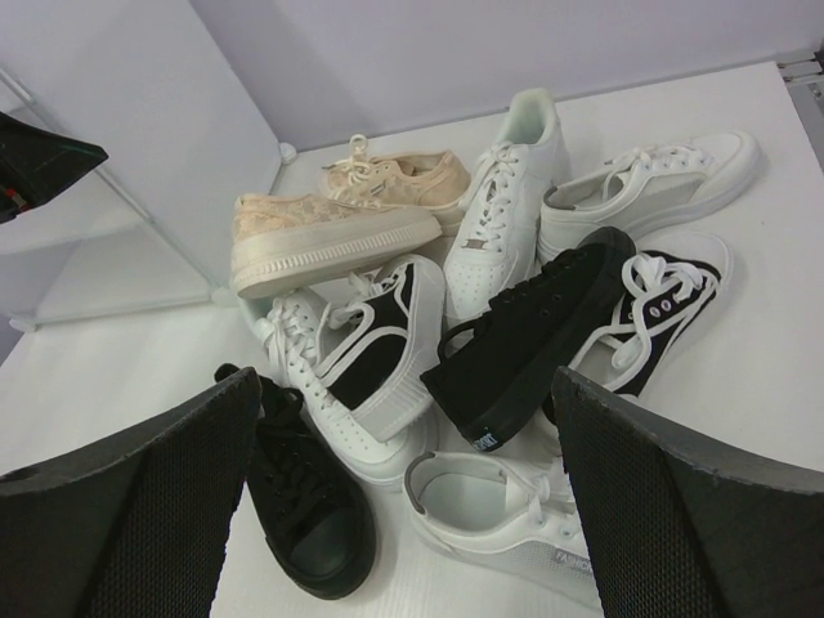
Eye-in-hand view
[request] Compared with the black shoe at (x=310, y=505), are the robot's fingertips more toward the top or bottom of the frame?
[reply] The robot's fingertips are closer to the top edge than the black shoe at (x=310, y=505).
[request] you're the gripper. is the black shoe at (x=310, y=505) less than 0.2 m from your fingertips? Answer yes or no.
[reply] No.
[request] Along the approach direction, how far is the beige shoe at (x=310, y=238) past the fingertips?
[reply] The remaining forward travel before the fingers are even with the beige shoe at (x=310, y=238) is 0.260 m.
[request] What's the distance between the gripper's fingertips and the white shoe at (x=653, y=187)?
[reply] The straight-line distance between the gripper tips and the white shoe at (x=653, y=187) is 0.420 m.
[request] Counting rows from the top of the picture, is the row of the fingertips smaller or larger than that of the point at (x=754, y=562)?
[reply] The row number is smaller for the fingertips.
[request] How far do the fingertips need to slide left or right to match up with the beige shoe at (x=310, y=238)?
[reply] The arm's lateral step to align the jaws with the beige shoe at (x=310, y=238) is 0.085 m to the left.
